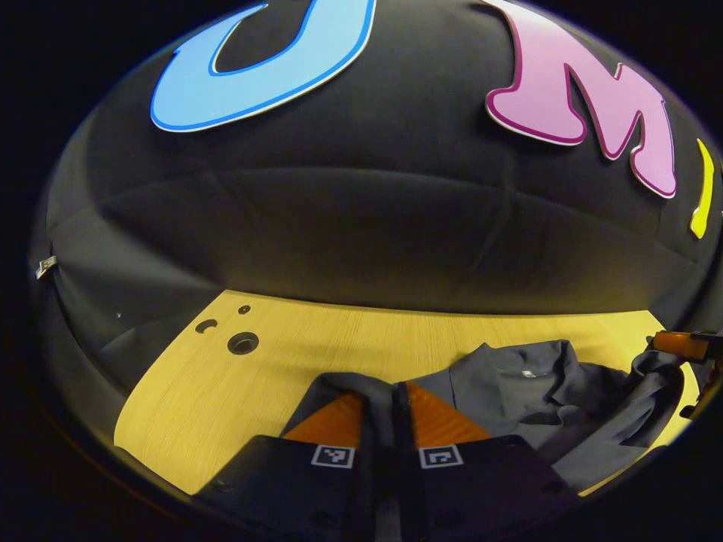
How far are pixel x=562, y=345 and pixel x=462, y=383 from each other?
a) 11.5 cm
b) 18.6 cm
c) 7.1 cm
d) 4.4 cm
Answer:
b) 18.6 cm
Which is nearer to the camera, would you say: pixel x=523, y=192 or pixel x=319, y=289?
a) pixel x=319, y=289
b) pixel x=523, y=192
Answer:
b) pixel x=523, y=192
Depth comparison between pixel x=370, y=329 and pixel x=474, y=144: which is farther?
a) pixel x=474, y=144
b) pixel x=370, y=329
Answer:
b) pixel x=370, y=329
